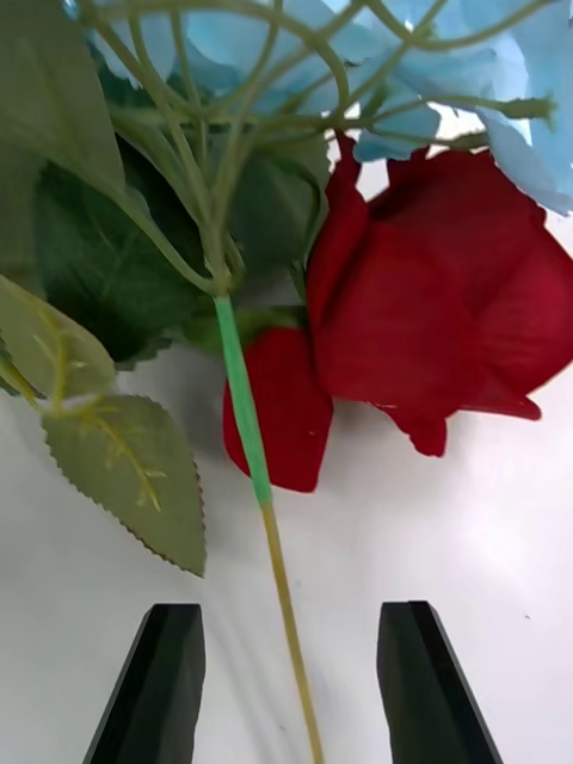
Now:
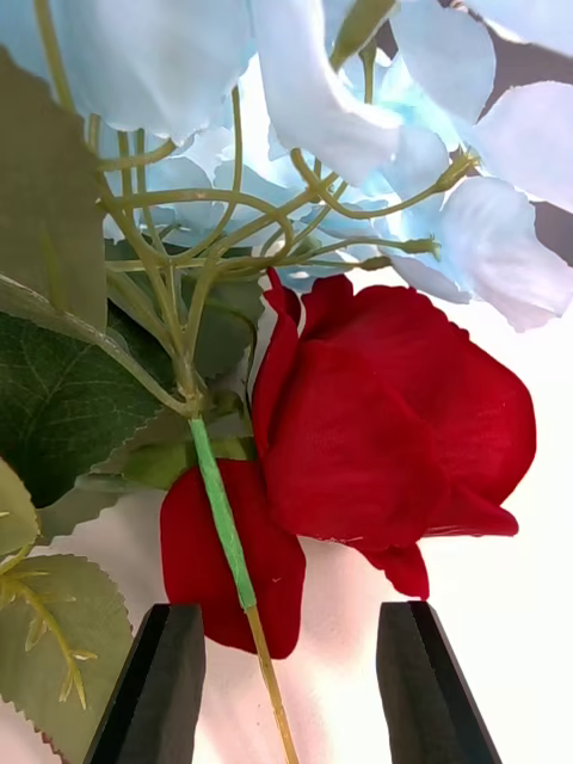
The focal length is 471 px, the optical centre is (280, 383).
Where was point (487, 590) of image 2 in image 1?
[538, 447]
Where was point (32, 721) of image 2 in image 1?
[118, 517]
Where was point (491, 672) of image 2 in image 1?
[539, 520]
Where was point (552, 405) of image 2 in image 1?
out of view
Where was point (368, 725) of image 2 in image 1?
[418, 555]
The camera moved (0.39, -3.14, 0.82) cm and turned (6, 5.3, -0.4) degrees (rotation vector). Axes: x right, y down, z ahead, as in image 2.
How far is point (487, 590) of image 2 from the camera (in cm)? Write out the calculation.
Same point in image 1: (538, 447)
Lens distortion: small
With the camera's turn undone = (538, 447) rotated by (-6, -5.3, 0.4) degrees = (488, 496)
Disparity in y = 496 - 590 = -94 px
Pixels from centre = 496 - 383 = 113 px
Depth = (focal length * move down - pixels from centre * move ahead) / disparity = (471 * (-3.14) - 113 * 0.82) / (-94) = (-1478.94 - 92.66) / (-94) = -1571.6 / (-94) = 16.7 cm
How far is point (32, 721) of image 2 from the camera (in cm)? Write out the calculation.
Same point in image 1: (118, 517)
Lens distortion: small
With the camera's turn undone = (118, 517) rotated by (-6, -5.3, 0.4) degrees = (59, 577)
Disparity in y = 577 - 721 = -144 px
Pixels from centre = 577 - 383 = 194 px
Depth = (focal length * move down - pixels from centre * move ahead) / disparity = (471 * (-3.14) - 194 * 0.82) / (-144) = (-1478.94 - 159.08) / (-144) = -1638.02 / (-144) = 11.4 cm
